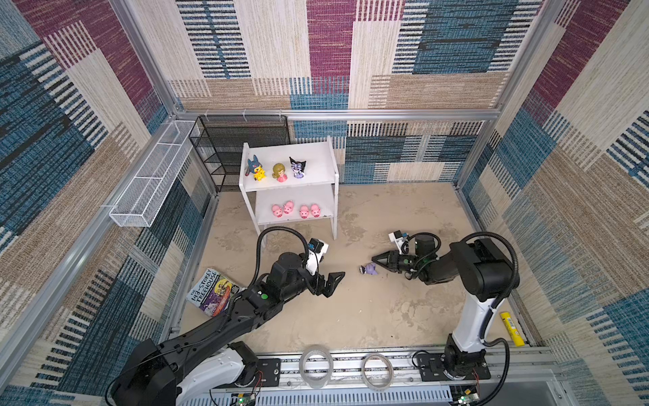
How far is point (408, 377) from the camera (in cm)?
74.6
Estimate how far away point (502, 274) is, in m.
0.529
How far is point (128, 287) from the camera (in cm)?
73.3
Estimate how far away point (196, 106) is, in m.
0.946
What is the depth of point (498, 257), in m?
0.559
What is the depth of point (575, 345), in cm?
70.3
